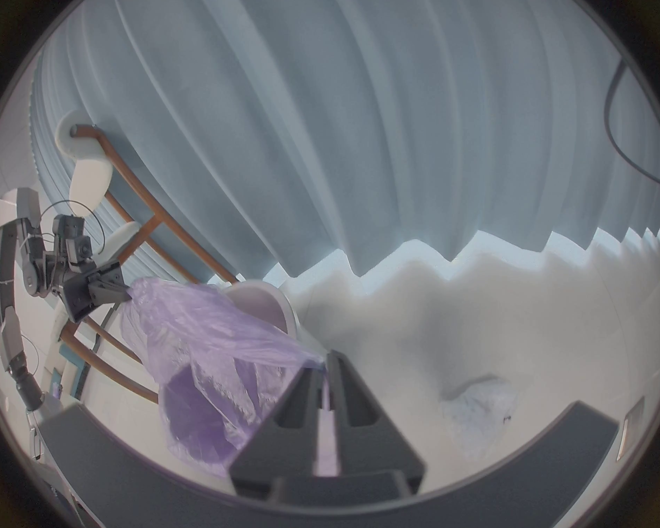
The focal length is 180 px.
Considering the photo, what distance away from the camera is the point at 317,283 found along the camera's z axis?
53.4 cm

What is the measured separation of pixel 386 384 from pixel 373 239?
0.301 meters

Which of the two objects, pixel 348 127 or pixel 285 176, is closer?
pixel 348 127

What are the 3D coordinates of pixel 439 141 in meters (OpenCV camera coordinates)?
(0.175, -0.195, 0.225)

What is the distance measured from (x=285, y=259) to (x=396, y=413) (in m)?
0.431

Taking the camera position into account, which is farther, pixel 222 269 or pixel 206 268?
pixel 206 268

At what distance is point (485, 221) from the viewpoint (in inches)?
13.72

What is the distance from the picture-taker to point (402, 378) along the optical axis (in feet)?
0.929

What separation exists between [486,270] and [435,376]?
10.76 inches

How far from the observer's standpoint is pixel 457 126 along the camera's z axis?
0.193 metres

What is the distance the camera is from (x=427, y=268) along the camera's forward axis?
41.8cm

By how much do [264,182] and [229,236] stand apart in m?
0.227

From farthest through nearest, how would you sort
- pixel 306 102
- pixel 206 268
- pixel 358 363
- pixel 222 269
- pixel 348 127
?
pixel 206 268 → pixel 222 269 → pixel 358 363 → pixel 348 127 → pixel 306 102

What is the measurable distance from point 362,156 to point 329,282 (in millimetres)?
338

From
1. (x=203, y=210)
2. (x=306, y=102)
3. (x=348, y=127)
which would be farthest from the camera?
(x=203, y=210)

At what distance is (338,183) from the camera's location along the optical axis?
29.1 centimetres

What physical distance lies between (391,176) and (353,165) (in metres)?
0.097

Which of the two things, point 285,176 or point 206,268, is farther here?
point 206,268

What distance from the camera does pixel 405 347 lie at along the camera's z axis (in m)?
0.319

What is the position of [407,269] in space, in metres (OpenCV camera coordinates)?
(0.198, 0.014, 0.442)

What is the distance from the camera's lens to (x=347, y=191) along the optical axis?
12.10 inches

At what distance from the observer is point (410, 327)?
34.4 cm

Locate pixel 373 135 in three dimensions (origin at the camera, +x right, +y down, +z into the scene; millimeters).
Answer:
(76, -224, 270)
